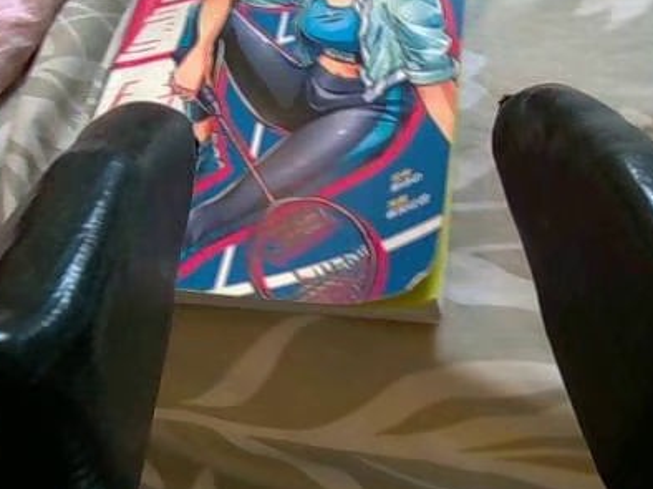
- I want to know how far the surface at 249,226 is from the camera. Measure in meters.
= 0.235
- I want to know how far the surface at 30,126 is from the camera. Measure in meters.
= 0.270
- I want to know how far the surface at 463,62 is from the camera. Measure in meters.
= 0.262
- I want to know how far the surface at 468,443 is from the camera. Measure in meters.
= 0.225
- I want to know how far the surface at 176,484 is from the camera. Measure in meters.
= 0.270
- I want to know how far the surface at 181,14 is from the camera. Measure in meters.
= 0.288
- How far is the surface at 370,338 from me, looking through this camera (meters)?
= 0.230
